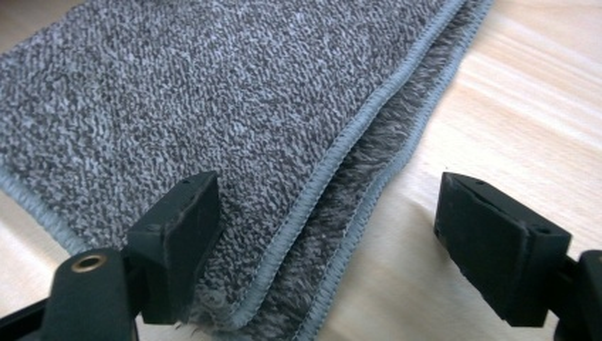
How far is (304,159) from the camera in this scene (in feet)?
0.317

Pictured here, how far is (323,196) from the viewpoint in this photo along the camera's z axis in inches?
3.79

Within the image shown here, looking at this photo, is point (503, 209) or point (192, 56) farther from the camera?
point (192, 56)

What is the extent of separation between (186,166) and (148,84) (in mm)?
37

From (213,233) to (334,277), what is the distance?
1.56 inches

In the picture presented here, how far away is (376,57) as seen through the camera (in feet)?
0.418

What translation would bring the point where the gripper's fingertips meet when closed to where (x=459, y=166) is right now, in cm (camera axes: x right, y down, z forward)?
(4.9, -0.8, 0.0)

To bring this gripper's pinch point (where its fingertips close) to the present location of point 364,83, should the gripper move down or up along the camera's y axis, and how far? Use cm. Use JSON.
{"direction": "up", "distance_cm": 4.1}

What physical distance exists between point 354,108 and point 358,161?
2.5cm

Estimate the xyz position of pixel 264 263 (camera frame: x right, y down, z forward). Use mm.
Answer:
(-10, 26, 85)

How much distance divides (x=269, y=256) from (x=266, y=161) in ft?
0.095

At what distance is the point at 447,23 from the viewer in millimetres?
136

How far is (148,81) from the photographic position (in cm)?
11.1

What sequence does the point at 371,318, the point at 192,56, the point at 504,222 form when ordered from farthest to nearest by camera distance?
the point at 192,56, the point at 371,318, the point at 504,222

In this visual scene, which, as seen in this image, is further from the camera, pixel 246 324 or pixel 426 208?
pixel 426 208

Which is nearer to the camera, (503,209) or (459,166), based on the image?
(503,209)

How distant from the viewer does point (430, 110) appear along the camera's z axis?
0.396 ft

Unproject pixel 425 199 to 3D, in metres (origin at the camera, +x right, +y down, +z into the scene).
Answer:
(0.044, 0.010, 0.108)

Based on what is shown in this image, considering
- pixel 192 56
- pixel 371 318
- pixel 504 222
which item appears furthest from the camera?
pixel 192 56

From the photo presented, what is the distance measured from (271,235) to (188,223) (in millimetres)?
26

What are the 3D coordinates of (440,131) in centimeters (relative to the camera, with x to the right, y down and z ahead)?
(5.4, -1.5, 11.9)

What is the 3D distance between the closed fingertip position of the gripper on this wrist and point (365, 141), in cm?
2.3

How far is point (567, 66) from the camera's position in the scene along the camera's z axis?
130 mm

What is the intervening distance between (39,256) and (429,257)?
5.14 inches

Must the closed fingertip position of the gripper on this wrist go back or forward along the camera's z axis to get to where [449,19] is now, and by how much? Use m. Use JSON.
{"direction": "forward", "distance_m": 0.022}

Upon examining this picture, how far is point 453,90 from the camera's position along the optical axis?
4.97 inches

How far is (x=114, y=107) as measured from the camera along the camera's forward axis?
4.13 inches
